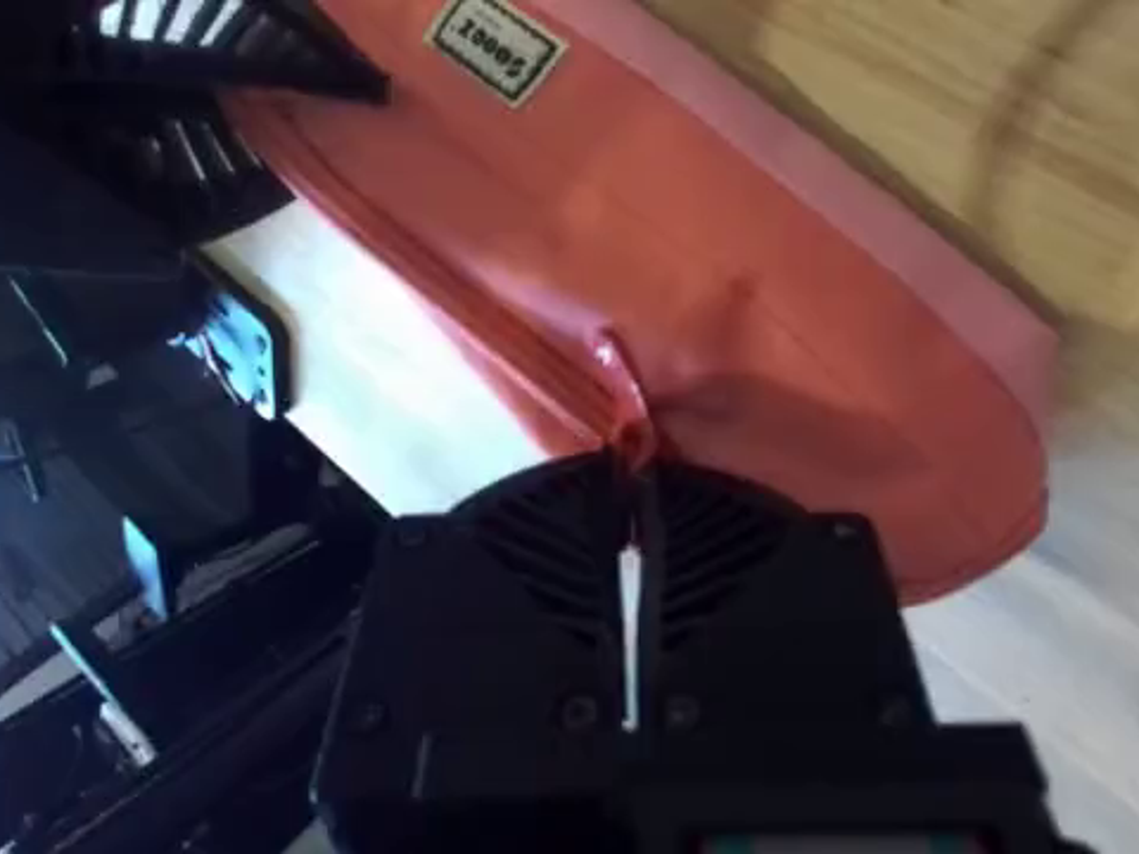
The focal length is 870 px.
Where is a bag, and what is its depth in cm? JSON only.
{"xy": [667, 271], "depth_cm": 20.4}
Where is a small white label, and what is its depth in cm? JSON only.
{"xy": [487, 36], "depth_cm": 22.7}
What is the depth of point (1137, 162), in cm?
18.6
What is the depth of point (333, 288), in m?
0.389
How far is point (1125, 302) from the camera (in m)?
0.198
